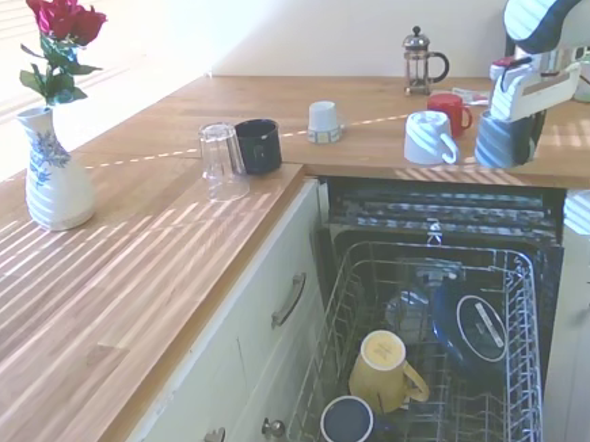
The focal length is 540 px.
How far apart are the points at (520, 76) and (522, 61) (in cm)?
2.9
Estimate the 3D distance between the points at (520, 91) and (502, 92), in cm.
2.7
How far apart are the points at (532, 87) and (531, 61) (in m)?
0.04
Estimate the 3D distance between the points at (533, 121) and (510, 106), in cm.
9.6
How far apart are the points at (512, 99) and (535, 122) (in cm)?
10.7
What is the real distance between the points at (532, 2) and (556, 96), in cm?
26.7
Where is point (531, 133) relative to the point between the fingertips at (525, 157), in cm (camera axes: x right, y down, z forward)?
-0.4, -4.2, -3.8
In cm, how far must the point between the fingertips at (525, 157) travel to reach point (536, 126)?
6.4
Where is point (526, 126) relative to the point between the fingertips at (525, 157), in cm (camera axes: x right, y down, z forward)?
-1.2, -5.3, -4.2
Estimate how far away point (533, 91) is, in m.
0.86
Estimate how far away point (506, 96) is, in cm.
83.0
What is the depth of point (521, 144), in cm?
93.4
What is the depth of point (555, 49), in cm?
73.1
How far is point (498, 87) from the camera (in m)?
0.84
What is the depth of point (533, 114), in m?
0.90
